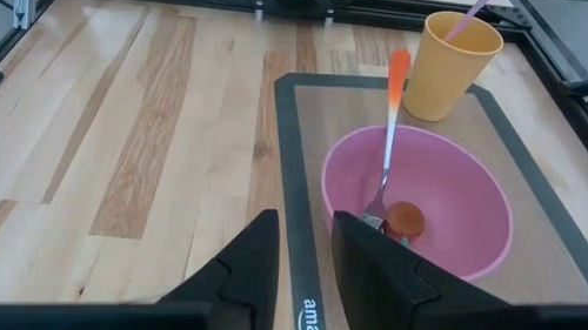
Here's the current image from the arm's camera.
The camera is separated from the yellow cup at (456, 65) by 40.3 centimeters.
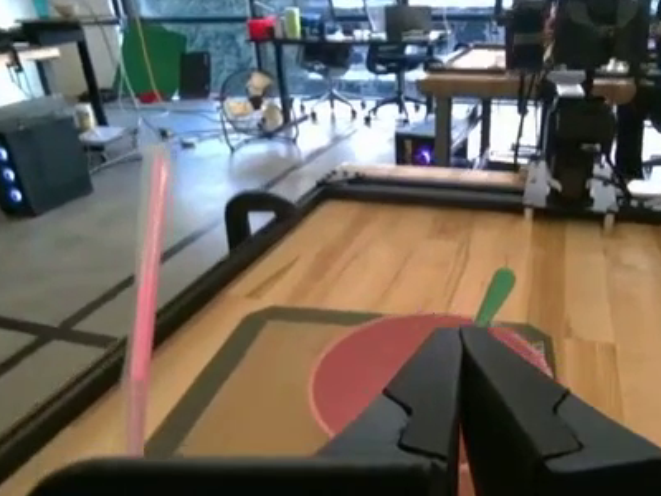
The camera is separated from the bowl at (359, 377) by 38.6 centimeters.
